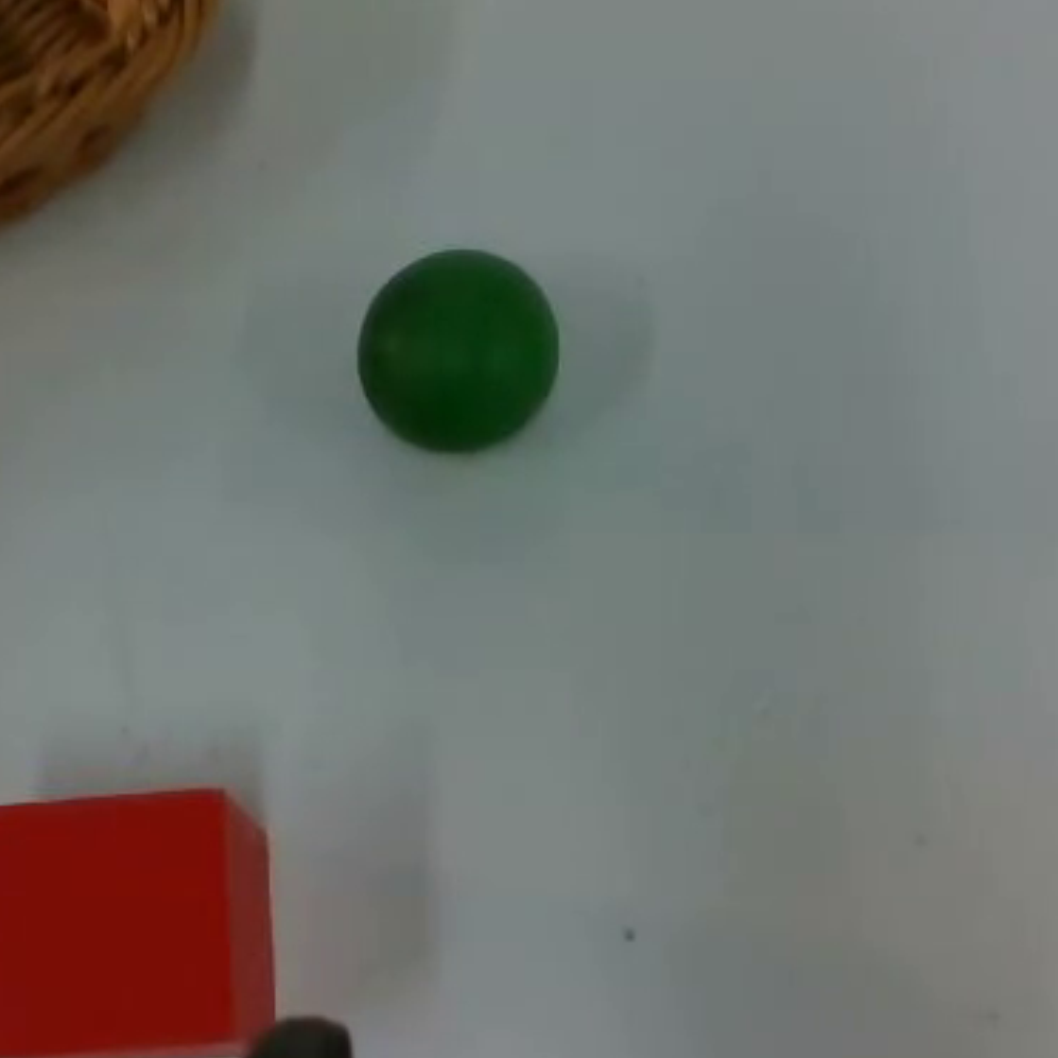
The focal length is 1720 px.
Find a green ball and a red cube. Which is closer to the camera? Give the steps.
Green ball: at (463, 338), depth ≈ 35.9 cm
Red cube: at (123, 909), depth ≈ 31.8 cm
Comparison: 31.8 < 35.9
Closer: red cube
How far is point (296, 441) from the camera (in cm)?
39.7
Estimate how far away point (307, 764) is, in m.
0.38
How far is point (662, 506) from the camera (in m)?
0.39
